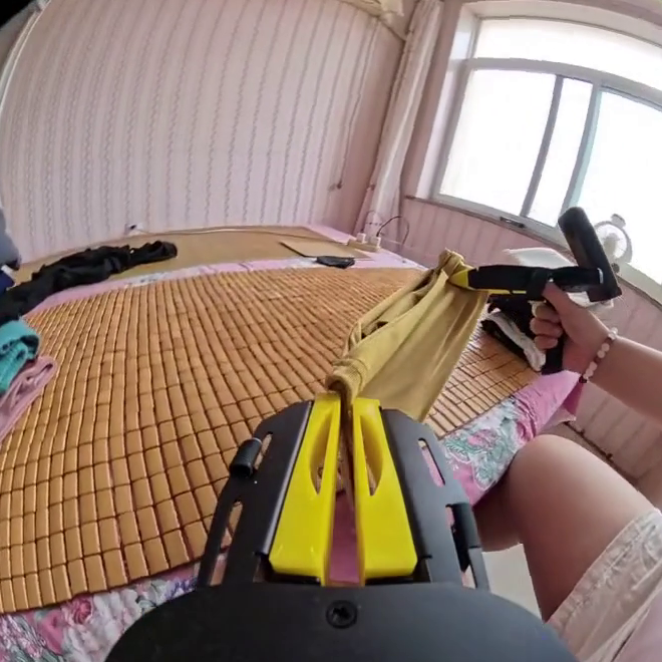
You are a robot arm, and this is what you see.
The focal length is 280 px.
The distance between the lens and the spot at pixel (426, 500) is 6.6cm.
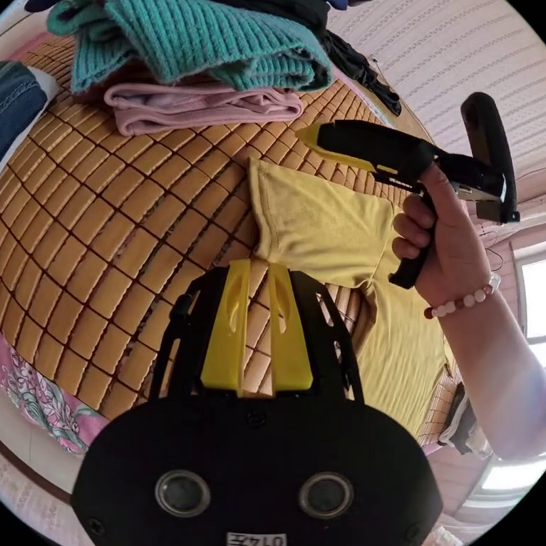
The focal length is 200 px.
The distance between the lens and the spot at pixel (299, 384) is 6.3cm.
